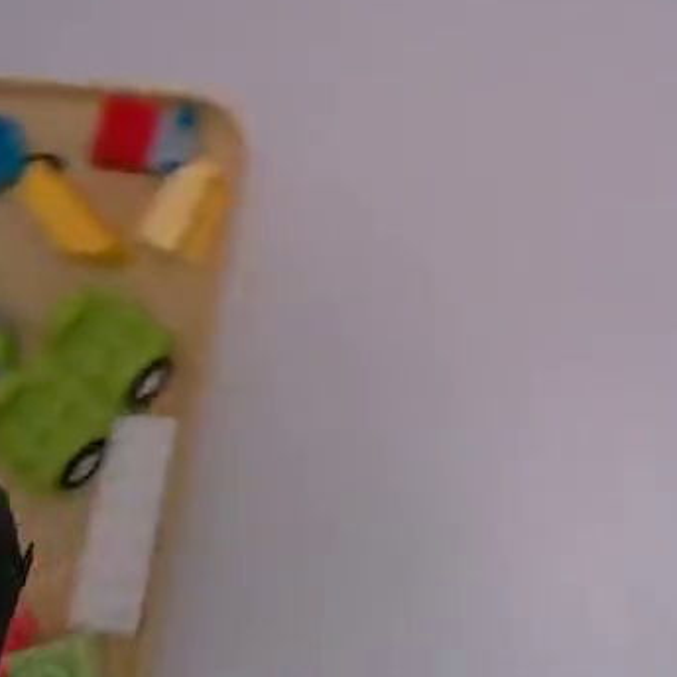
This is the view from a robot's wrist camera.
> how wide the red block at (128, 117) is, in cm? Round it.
Close to 3 cm.
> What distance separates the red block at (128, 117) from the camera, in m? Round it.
0.40 m.
